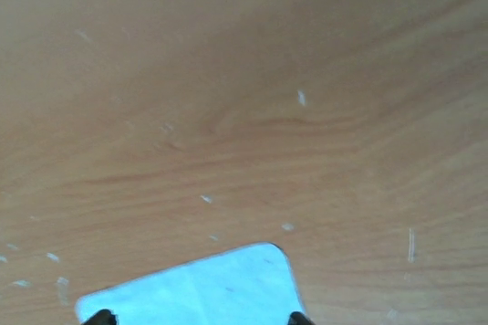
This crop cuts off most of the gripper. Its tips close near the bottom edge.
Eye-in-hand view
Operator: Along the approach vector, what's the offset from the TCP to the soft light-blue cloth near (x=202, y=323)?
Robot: 8.5 cm forward.
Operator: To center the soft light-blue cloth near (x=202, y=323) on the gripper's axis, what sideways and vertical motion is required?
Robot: 0.2 cm right; 8.8 cm down.
